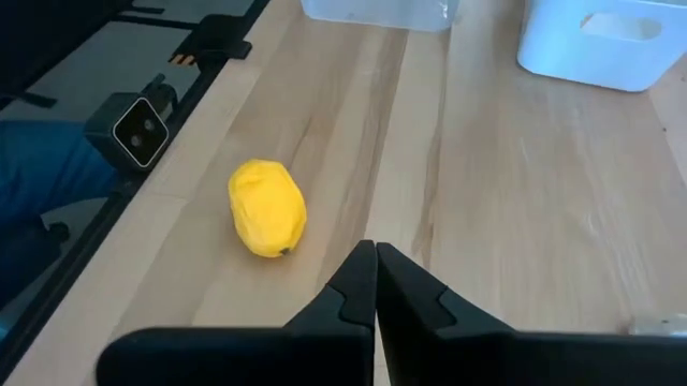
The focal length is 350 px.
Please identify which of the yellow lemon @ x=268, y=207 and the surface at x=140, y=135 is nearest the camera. yellow lemon @ x=268, y=207
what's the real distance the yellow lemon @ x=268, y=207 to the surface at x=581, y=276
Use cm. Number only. 20.8
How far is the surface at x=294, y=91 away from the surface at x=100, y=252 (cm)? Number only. 21.3
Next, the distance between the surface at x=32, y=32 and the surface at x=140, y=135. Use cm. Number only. 218.1
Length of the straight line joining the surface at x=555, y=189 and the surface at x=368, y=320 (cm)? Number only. 26.2
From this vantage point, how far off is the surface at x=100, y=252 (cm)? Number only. 24.6
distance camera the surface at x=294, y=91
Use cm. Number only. 34.3
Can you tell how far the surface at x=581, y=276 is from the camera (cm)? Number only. 22.7
